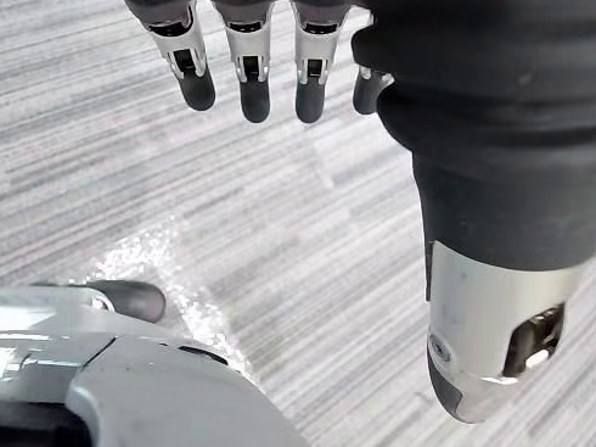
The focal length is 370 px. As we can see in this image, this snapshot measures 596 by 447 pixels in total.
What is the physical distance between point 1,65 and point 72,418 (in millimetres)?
572

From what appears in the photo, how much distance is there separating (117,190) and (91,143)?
7.8 cm

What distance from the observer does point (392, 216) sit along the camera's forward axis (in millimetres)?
687

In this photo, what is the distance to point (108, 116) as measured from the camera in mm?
538

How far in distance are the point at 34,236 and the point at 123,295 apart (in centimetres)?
14.4

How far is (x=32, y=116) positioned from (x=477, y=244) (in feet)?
2.016

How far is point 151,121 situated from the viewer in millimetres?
557

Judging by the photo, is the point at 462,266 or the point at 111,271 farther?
the point at 111,271

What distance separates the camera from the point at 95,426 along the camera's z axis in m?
0.115

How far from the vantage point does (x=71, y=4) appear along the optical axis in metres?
0.536

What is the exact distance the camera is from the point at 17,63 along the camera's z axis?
1.655 feet

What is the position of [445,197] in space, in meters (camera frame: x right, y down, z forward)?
(0.029, -0.005, 0.071)

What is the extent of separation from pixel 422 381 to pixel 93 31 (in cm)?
79.4

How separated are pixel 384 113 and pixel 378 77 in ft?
0.358

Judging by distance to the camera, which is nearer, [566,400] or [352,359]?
[352,359]

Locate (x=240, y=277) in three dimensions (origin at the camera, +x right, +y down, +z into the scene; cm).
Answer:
(-9.1, 8.4, 58.0)

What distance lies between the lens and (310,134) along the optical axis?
0.650 metres

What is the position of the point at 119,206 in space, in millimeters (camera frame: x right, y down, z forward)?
(-260, -25, 530)

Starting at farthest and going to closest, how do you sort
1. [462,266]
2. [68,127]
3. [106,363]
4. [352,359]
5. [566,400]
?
[566,400], [352,359], [68,127], [106,363], [462,266]

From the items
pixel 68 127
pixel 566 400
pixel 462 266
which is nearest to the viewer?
pixel 462 266

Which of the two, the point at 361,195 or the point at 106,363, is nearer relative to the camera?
the point at 106,363

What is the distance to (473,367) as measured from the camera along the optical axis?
9.3 centimetres

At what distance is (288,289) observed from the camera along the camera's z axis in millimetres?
606
